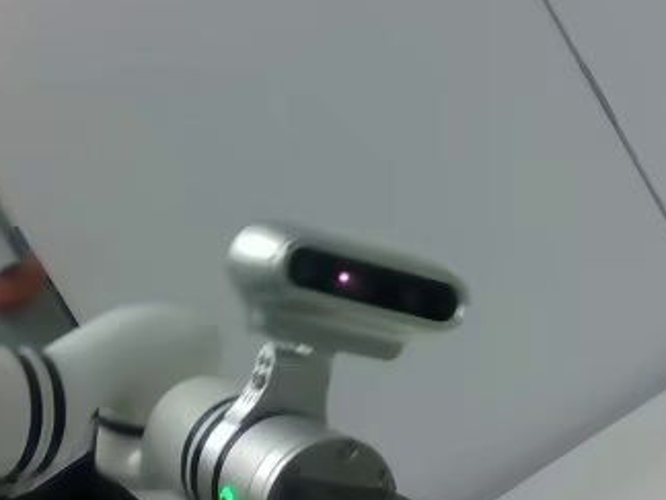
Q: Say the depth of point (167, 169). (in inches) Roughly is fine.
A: Estimated at 34 inches.
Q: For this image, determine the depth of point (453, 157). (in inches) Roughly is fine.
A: Maybe 35 inches.
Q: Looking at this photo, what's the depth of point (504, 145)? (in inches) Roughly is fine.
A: It's about 35 inches away.
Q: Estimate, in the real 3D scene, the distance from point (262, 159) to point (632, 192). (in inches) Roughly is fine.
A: It's about 11 inches.
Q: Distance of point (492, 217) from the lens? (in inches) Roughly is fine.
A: The camera is 36 inches from point (492, 217).
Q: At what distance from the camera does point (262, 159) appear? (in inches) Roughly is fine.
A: Looks like 35 inches.
